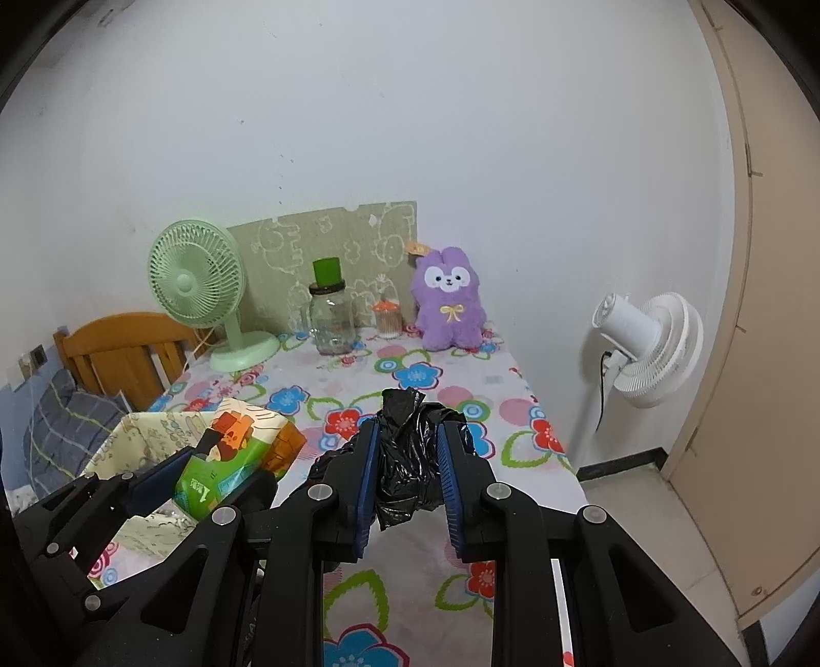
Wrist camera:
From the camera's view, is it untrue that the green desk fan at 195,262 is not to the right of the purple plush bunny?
no
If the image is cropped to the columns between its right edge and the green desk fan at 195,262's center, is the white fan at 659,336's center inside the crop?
yes
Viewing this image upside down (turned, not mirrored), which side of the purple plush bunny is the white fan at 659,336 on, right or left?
left
